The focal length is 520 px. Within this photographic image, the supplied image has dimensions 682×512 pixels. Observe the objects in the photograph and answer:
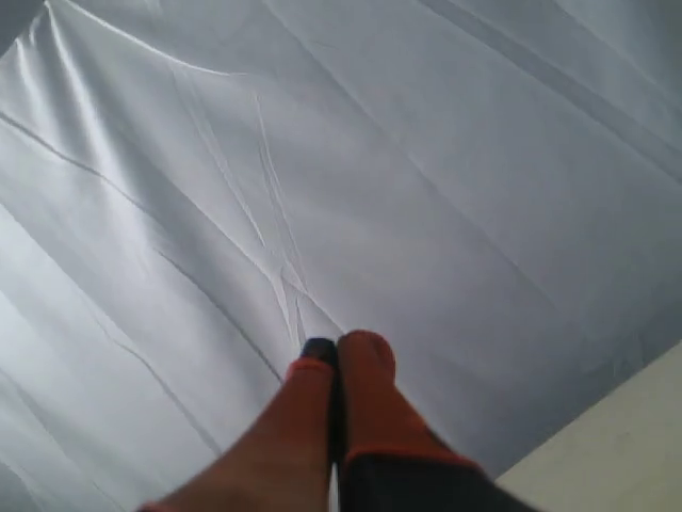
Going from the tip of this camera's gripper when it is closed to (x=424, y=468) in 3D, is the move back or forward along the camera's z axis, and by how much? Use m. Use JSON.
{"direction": "back", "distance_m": 0.051}

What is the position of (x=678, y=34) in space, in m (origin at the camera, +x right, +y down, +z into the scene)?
(0.383, -0.224, 0.598)

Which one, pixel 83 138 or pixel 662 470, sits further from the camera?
pixel 83 138

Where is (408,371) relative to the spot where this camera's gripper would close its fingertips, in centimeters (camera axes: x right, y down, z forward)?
(9.8, 16.5, 62.6)

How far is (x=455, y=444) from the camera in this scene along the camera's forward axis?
0.744 metres

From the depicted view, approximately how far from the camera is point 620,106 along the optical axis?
0.629 m

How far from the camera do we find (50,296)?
847 millimetres

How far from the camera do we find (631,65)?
2.034 ft

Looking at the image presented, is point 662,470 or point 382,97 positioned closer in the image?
point 662,470

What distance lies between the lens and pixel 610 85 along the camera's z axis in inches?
24.76

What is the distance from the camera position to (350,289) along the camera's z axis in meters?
0.742

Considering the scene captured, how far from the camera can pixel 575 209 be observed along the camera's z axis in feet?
2.163

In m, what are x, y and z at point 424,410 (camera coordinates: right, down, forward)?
(0.121, 0.252, 0.749)

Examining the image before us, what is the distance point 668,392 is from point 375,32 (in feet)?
1.751

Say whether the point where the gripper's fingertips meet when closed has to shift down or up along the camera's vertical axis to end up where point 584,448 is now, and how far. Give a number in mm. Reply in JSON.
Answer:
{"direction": "down", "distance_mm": 208}

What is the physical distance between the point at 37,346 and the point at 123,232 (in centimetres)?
25.9

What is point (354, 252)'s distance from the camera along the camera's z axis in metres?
0.732

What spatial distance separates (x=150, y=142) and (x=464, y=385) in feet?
1.861

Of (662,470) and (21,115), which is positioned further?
(21,115)

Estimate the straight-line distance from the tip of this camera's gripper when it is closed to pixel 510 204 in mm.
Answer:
602

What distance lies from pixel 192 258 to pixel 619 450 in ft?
1.926

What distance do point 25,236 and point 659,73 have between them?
916mm

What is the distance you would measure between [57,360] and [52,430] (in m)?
0.126

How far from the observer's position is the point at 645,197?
0.639m

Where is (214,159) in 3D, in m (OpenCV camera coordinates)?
(-0.180, -0.105, 0.759)
